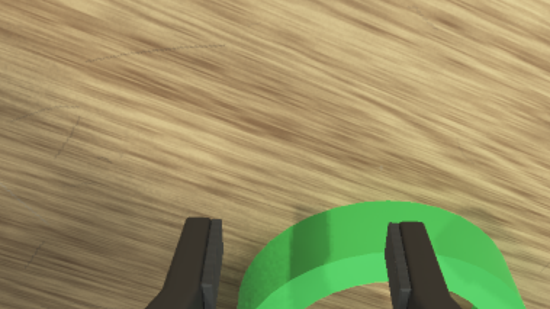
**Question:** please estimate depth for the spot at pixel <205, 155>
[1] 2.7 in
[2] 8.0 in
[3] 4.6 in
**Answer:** 2

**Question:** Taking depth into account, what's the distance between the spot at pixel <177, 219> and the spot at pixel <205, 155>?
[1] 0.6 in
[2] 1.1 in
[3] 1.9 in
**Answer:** 2

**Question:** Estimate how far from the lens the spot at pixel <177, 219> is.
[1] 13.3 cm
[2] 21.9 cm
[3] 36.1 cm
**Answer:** 2

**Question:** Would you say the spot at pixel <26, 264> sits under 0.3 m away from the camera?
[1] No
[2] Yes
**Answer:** 2

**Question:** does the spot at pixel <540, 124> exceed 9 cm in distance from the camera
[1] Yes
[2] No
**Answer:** 1

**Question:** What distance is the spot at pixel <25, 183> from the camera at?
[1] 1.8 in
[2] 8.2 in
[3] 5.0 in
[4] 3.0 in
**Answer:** 2

